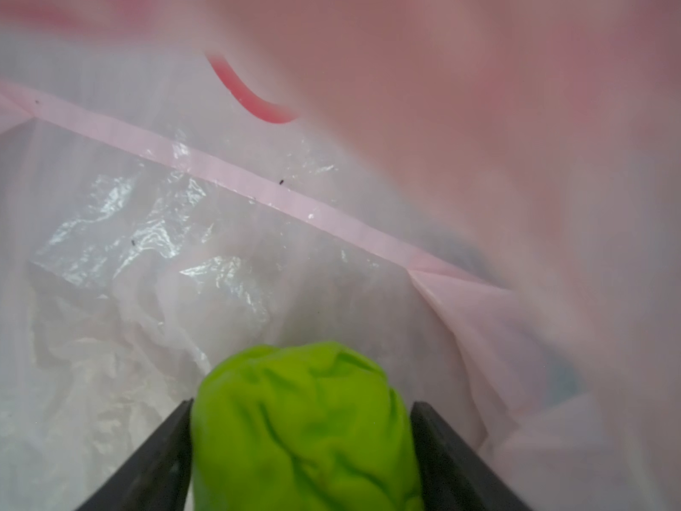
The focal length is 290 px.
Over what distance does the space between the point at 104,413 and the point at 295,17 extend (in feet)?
0.580

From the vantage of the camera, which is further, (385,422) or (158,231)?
(158,231)

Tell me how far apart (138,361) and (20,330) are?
0.047m

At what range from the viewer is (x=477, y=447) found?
132 millimetres

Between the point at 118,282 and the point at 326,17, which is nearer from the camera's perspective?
the point at 118,282

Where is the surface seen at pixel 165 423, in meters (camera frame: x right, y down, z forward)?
(-0.051, 0.046, 0.078)

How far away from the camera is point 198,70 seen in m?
0.114

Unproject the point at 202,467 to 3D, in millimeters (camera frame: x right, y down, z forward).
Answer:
(-34, 49, 67)

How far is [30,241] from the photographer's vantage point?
3.94 inches

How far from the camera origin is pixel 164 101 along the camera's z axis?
0.364 feet

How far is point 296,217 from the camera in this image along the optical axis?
0.399 ft

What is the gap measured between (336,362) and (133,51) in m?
0.138

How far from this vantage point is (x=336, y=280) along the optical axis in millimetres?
125

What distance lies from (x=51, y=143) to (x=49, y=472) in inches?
4.87

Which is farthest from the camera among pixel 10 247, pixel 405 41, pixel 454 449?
pixel 405 41

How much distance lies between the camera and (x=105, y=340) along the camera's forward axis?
0.351 feet

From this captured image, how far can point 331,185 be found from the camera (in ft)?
0.413

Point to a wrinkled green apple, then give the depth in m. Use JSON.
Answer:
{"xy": [304, 425], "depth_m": 0.072}
